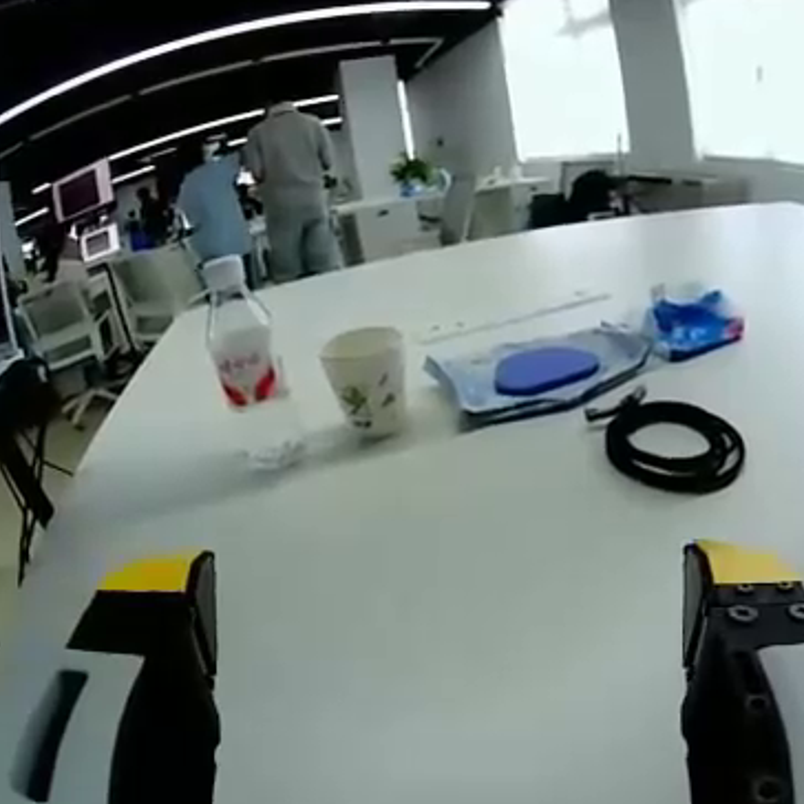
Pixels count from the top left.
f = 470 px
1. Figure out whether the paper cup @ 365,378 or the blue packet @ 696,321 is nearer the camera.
paper cup
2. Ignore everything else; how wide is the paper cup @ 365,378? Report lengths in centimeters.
6.2
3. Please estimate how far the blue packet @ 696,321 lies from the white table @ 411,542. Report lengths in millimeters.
417
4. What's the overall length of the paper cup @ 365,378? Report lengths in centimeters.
9.7
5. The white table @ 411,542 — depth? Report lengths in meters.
0.280
